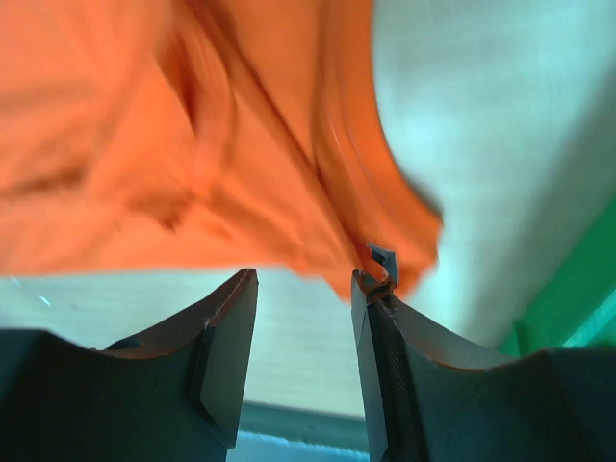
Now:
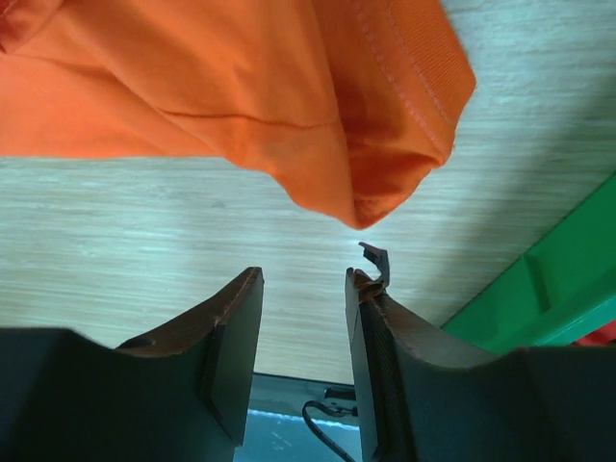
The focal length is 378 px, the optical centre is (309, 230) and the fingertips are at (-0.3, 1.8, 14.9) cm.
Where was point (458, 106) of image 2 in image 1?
[431, 235]
